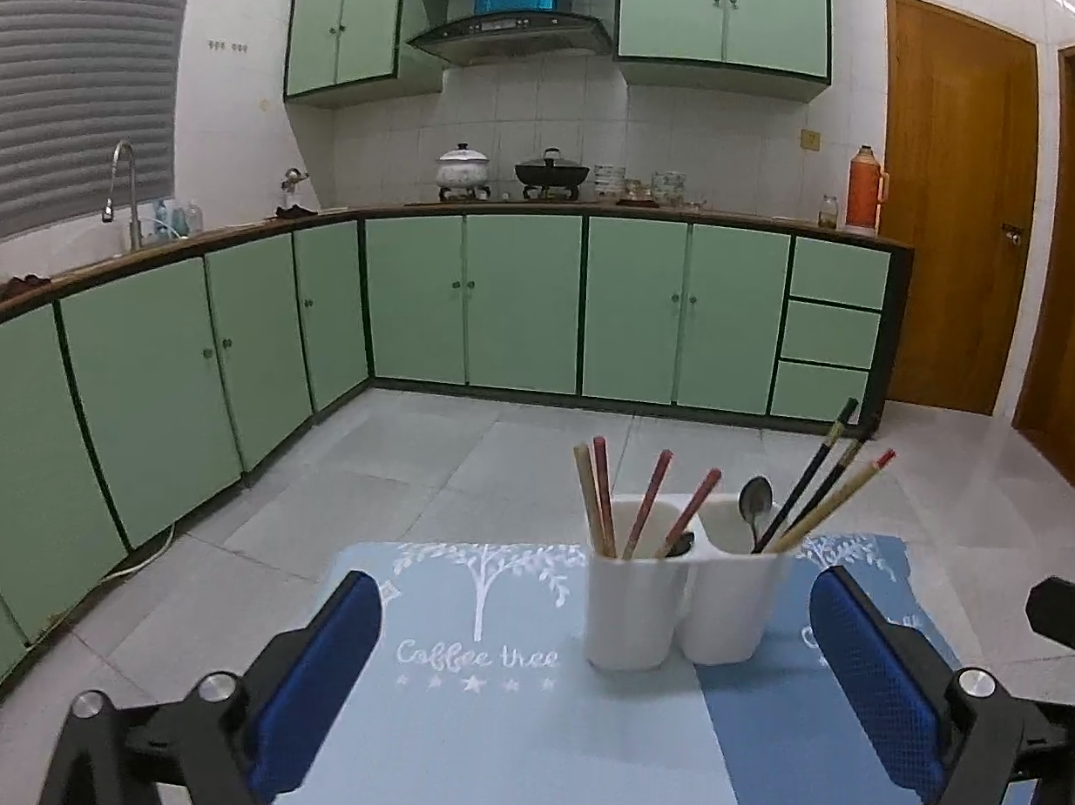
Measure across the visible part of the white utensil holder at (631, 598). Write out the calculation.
True size ≈ 6.6 cm
Edges: (587, 583), (685, 587)
Apparent size = sqrt((685 - 587)^2 + (587 - 583)^2) = 98 px
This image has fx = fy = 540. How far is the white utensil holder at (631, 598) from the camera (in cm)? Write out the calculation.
Distance = focal length * true size / apparent size = 540 * 6.6 / 98 = 36.4 cm
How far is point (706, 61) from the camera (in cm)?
155.9
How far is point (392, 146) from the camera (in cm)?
228.5
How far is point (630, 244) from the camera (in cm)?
180.1
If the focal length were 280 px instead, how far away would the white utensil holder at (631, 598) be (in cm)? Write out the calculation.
Distance = focal length * true size / apparent size = 280 * 6.6 / 98 = 18.9 cm
